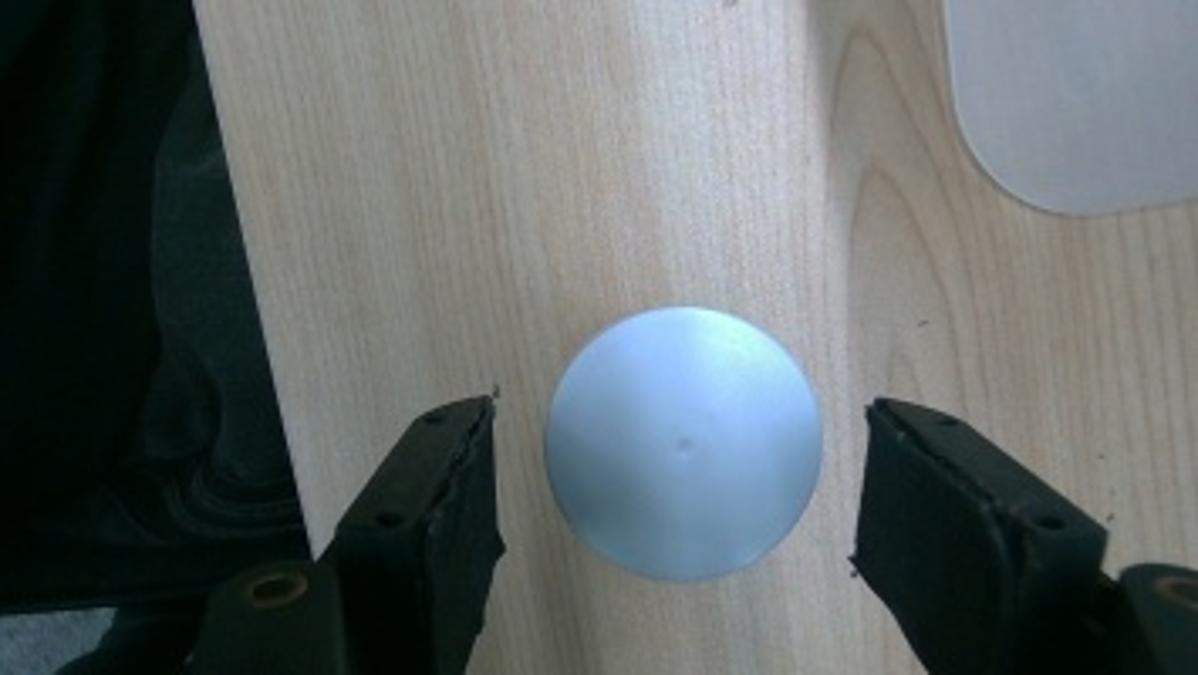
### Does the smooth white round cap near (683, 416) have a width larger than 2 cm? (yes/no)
Yes

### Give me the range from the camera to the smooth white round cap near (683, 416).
Approximately 10.6 cm.

